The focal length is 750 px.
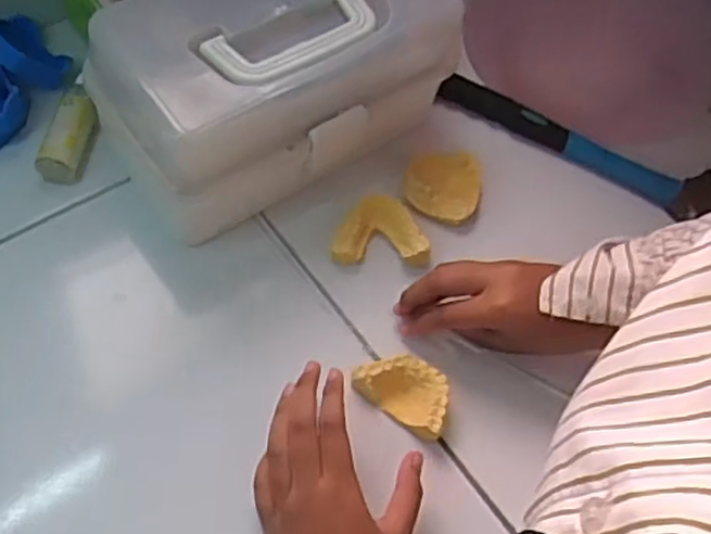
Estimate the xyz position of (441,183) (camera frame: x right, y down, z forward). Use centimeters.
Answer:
(6.3, -6.6, 61.7)

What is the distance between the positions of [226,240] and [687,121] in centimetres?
41.1

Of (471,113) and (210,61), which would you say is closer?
(210,61)

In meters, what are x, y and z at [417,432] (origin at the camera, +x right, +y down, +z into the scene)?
(0.037, 0.111, 0.523)

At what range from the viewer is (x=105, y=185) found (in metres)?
0.584

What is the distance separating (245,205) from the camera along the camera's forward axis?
22.23 inches

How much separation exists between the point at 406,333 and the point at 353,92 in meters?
0.177

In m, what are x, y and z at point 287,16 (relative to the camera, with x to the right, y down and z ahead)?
(-0.051, -0.177, 0.531)

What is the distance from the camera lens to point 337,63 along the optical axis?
519 millimetres

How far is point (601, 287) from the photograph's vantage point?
503 millimetres

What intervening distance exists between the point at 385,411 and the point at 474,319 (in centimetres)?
8.8

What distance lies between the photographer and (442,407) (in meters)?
0.518

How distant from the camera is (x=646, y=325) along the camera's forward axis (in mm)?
307

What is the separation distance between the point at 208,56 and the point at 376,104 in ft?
0.440

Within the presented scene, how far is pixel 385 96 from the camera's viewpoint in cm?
57.4

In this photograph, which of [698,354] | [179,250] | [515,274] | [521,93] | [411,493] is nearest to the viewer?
[698,354]

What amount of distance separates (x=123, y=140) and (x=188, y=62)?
0.274ft

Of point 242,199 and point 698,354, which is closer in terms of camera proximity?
point 698,354

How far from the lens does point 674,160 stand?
2.390 feet

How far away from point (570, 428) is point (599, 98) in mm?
430

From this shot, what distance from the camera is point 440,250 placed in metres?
0.613

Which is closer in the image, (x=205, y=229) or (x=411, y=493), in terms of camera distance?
(x=411, y=493)

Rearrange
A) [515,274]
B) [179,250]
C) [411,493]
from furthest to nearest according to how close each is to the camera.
[179,250] > [515,274] > [411,493]
